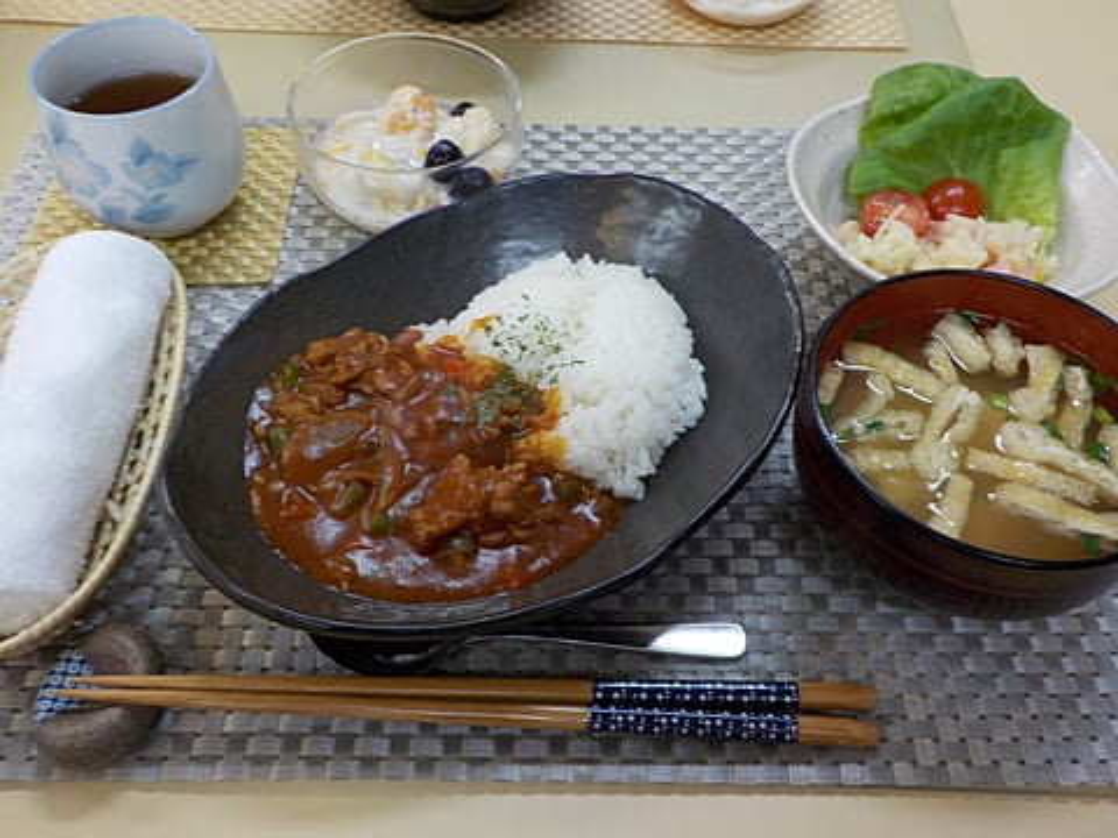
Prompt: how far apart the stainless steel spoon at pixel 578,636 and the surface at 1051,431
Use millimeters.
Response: Approx. 162 millimeters

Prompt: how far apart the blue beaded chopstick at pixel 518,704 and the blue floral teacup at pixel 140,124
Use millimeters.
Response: Approx. 247 millimeters

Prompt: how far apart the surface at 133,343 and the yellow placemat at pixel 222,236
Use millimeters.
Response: Approx. 104 millimeters

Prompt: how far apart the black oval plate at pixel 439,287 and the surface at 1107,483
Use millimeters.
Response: Approx. 232 millimeters

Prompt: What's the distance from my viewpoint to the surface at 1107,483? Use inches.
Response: Approx. 17.7 inches

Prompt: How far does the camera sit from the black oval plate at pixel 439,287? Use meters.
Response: Approx. 0.531 meters

